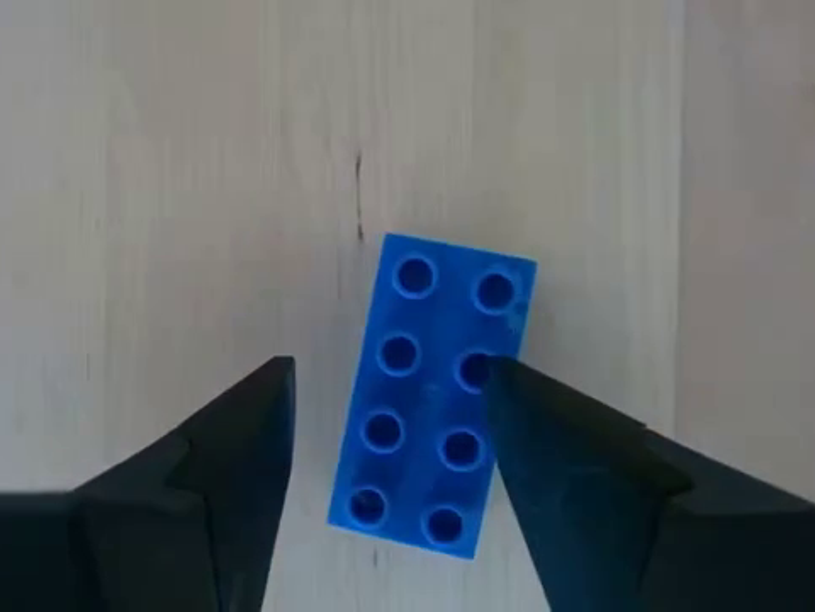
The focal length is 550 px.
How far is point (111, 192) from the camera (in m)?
0.140
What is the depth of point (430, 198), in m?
0.131
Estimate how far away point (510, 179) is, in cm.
12.9
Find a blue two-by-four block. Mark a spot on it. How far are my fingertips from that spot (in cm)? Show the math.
Where the fingertips would meet: pixel (390, 396), depth ~ 10.9 cm
Blue two-by-four block: pixel (437, 395), depth ~ 10.9 cm
Forward = object depth - fingertip depth = 10.9 - 10.9 = 0.0 cm
Right of the fingertips ~ 0.9 cm
Down from the fingertips ~ 0.0 cm
Total distance = sqrt(forward**2 + right**2 + down**2) = sqrt(0.0**2 + 0.9**2 + 0.0**2) = 0.9 cm
